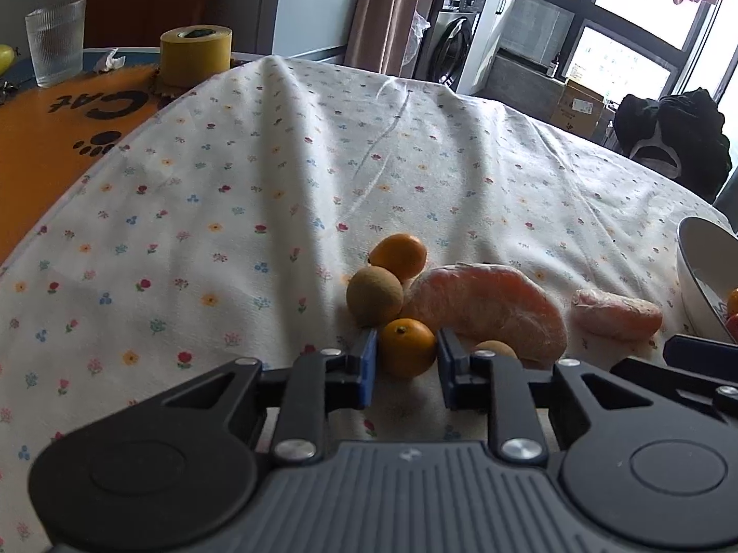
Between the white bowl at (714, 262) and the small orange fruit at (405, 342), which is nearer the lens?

small orange fruit

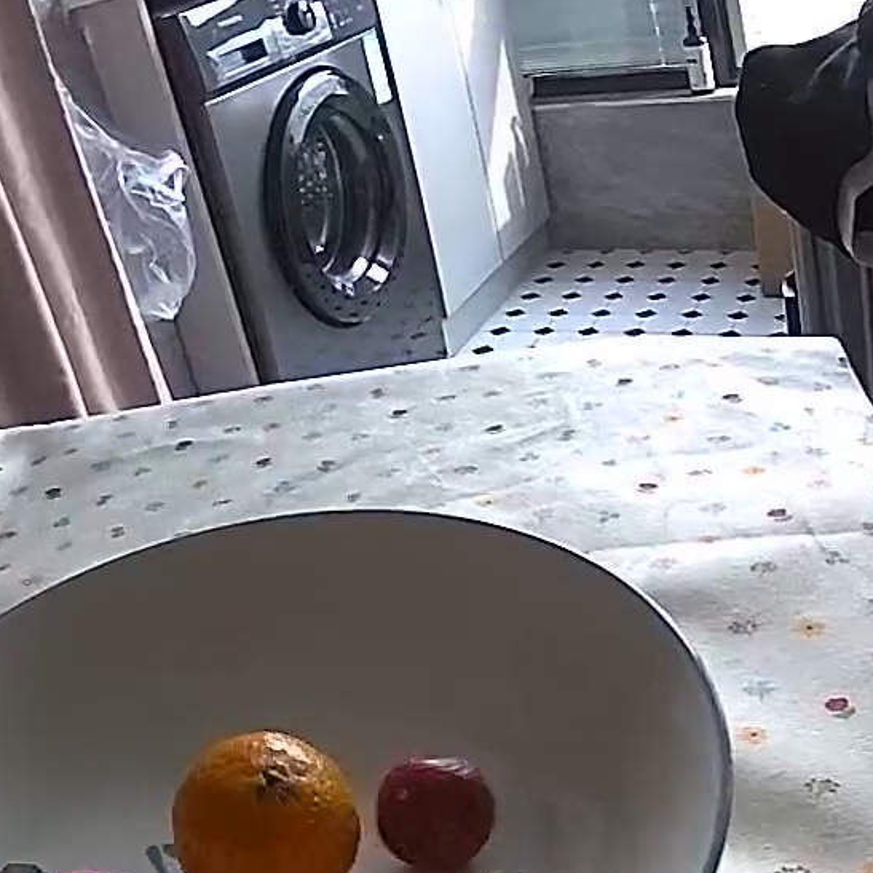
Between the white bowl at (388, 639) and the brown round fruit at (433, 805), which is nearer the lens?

brown round fruit

